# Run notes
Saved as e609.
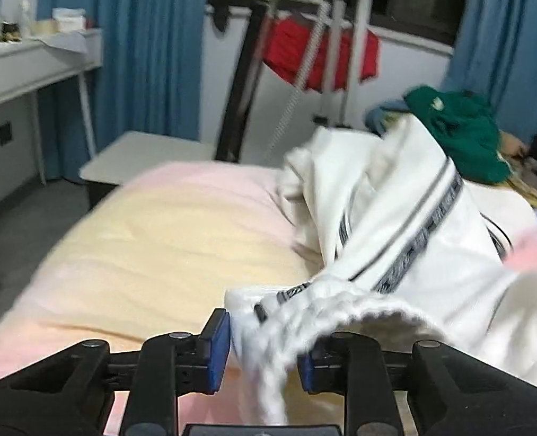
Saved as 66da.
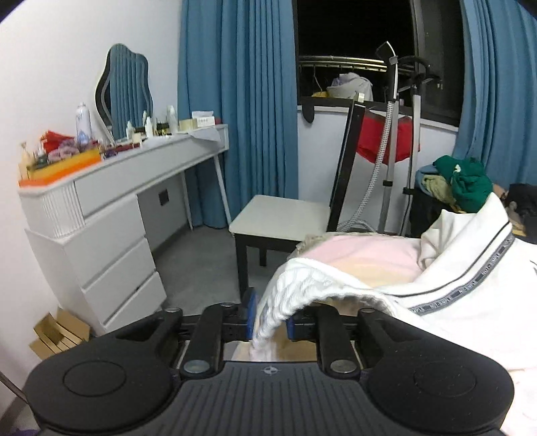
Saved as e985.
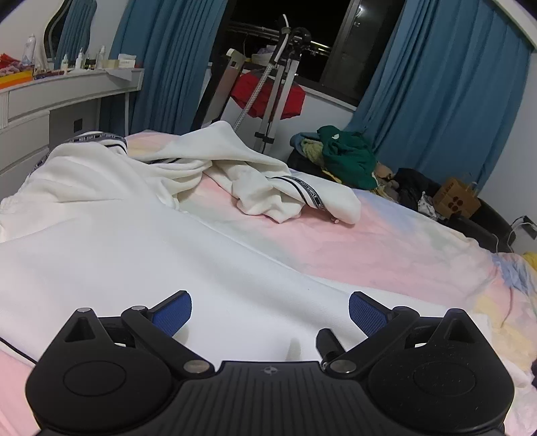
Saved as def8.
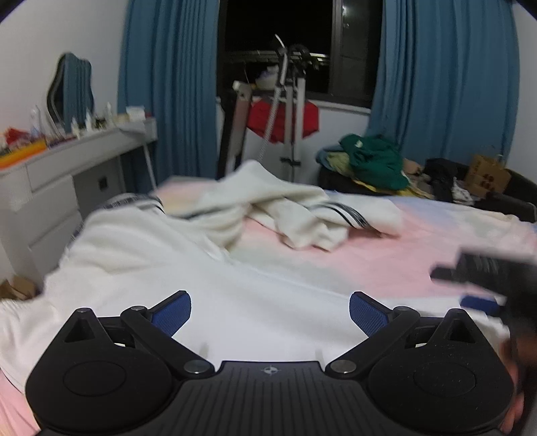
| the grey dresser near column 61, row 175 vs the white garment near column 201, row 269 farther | the grey dresser |
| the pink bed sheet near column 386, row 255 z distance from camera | 0.45m |
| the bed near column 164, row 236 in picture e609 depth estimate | 0.43m |
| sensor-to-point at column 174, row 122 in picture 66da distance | 1.40m |
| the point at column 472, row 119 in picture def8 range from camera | 1.41m |
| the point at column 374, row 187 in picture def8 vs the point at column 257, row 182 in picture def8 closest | the point at column 257, row 182 in picture def8 |
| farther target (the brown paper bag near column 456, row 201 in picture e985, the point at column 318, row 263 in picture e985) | the brown paper bag near column 456, row 201 in picture e985 |
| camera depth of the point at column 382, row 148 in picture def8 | 1.41m |
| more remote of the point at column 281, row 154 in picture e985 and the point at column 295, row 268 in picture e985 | the point at column 281, row 154 in picture e985 |
